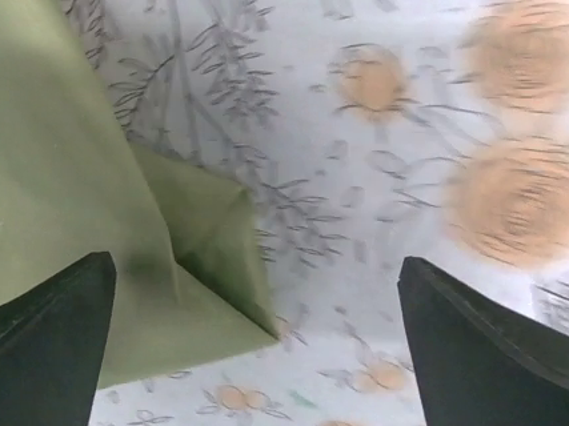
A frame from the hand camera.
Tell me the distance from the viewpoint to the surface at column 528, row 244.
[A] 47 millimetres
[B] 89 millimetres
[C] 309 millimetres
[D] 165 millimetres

D

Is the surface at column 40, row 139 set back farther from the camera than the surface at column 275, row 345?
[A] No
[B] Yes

A

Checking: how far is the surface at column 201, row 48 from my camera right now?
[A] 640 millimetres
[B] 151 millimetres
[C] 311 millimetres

B

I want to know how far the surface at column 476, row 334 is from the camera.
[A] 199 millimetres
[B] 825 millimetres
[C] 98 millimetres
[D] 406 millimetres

C

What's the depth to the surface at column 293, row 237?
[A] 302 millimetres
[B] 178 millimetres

B

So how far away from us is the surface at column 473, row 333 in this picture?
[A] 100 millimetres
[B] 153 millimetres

A

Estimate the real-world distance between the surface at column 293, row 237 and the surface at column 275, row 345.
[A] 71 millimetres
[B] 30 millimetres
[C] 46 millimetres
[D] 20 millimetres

C

